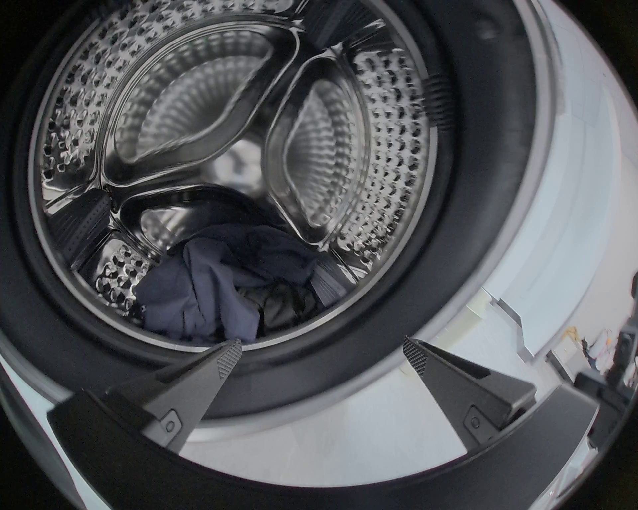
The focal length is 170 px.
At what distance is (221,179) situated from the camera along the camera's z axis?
236 millimetres

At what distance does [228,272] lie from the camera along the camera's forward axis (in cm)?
19.6

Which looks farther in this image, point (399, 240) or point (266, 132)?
point (266, 132)

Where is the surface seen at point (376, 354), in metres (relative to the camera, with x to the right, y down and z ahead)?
(0.055, 0.095, 0.143)

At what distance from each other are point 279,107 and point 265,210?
17.4cm

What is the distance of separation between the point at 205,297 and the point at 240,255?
98 mm

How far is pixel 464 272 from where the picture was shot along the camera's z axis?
0.340 ft

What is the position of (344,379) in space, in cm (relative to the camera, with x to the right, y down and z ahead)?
(2.5, 11.9, 13.9)

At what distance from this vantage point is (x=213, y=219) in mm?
273

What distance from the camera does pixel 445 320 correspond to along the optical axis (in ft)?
0.396

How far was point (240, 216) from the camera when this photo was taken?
28.7 centimetres

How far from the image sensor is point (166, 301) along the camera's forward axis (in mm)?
163

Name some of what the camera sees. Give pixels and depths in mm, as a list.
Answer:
- crumpled dark-blue clothes (212,285): 184 mm

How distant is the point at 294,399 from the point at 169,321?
0.159 m

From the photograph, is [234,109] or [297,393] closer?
[297,393]

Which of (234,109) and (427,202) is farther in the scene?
(234,109)

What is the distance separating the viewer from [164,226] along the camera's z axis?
0.241m

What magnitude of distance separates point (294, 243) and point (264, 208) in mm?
84
